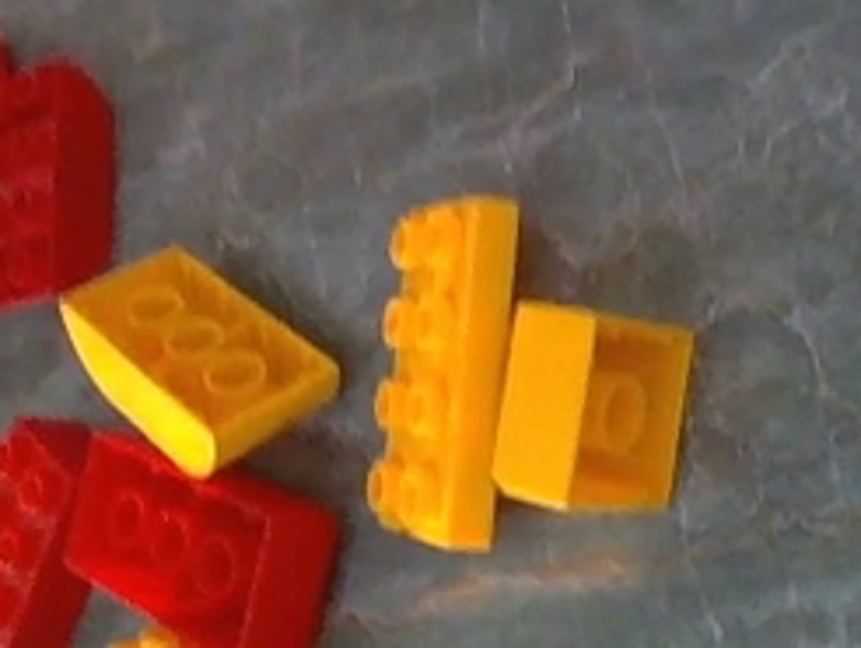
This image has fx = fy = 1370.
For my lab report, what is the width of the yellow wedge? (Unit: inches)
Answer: 1.5 inches
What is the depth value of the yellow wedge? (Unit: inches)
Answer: 11.5 inches
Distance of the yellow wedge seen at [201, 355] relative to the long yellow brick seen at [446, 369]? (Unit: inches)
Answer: 2.5 inches
